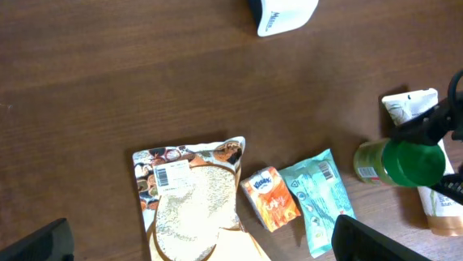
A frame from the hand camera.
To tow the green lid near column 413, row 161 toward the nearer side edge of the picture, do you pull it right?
yes
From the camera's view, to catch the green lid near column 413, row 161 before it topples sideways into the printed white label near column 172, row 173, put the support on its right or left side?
left
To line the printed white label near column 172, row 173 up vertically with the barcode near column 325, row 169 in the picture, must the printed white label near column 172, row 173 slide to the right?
yes
